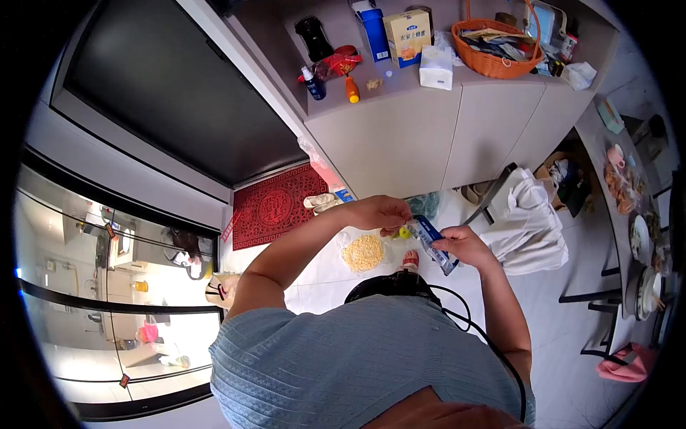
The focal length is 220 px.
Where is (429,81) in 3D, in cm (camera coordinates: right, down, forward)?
(21.4, -38.4, 49.1)

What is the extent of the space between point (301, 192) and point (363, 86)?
1223mm

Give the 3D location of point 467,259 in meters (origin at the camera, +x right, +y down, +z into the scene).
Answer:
(0.214, 0.071, 0.365)

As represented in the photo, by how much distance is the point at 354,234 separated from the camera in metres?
1.538

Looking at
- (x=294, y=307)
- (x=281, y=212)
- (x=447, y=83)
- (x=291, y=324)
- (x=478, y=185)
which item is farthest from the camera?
(x=281, y=212)

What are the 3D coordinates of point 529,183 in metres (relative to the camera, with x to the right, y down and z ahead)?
(0.491, -0.104, 0.460)

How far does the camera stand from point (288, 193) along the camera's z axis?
5.689 feet

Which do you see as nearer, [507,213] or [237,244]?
[507,213]

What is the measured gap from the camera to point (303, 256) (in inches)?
14.59

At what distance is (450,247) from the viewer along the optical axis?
0.380 meters

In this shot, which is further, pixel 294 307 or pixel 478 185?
pixel 294 307

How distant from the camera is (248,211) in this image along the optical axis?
5.854 ft

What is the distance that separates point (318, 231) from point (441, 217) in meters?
1.216

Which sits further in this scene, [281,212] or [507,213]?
[281,212]

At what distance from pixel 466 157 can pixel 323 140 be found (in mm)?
723

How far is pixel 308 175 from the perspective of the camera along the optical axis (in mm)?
1690

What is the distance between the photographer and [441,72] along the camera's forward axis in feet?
1.487

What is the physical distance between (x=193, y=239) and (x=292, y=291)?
1042 mm

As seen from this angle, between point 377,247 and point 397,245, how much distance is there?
0.126 metres

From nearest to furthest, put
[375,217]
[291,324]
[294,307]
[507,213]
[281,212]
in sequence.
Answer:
[291,324]
[375,217]
[507,213]
[294,307]
[281,212]

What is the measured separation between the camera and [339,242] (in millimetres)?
1552

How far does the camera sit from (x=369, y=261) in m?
1.423

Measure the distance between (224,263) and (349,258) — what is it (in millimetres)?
1198
